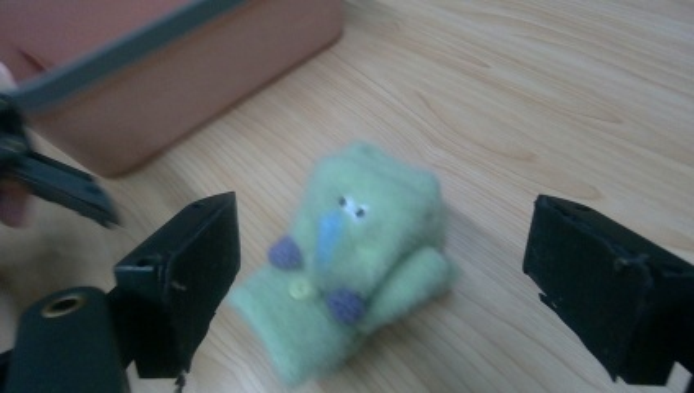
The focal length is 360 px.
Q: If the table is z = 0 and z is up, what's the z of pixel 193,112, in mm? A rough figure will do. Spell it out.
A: Eighteen millimetres.
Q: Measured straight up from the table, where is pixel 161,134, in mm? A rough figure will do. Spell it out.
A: Seventeen millimetres.
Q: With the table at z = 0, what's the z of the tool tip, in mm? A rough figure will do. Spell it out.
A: Ninety-three millimetres.
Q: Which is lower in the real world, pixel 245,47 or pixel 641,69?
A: Pixel 641,69.
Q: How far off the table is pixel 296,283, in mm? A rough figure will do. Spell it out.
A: Thirty-three millimetres.
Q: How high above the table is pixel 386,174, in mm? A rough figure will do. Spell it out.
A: Forty-nine millimetres.
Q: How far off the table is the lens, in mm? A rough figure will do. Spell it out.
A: One hundred ninety millimetres.
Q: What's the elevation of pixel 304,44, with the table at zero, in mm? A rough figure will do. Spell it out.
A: Seventeen millimetres.
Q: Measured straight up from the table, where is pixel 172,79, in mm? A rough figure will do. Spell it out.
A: Fifty millimetres.
